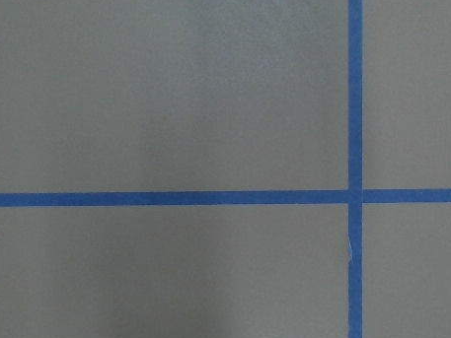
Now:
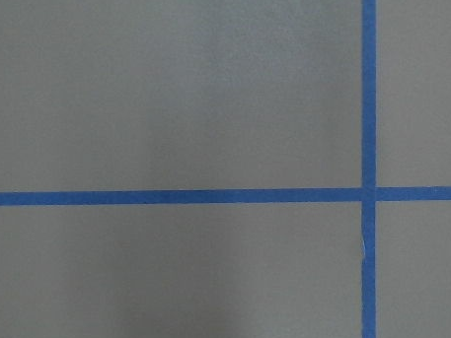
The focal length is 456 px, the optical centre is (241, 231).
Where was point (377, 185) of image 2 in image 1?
[363, 187]
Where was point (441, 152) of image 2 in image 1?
[427, 154]
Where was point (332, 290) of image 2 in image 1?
[319, 291]
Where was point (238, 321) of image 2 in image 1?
[225, 323]
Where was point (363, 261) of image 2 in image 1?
[350, 263]
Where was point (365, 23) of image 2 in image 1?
[352, 26]
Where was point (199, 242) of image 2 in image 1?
[187, 244]
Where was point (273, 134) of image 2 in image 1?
[261, 136]
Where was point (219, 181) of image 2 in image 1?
[207, 183]
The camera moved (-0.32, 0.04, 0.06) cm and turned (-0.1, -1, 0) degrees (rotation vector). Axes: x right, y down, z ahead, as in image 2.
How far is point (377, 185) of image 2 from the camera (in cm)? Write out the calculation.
In image 1: (363, 187)
Lens distortion: small
With the camera's turn undone = (363, 187) rotated by (0.1, 1, 0) degrees = (372, 186)
Parallax in x = 372 - 377 = -5 px, too small to triangulate
Depth by eye ≈ 32.9 cm
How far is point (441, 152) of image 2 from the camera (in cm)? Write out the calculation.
In image 1: (427, 154)
Lens distortion: small
With the camera's turn undone = (427, 154) rotated by (0.1, 1, 0) degrees = (436, 153)
Parallax in x = 436 - 441 = -5 px, too small to triangulate
Depth by eye ≈ 32.6 cm
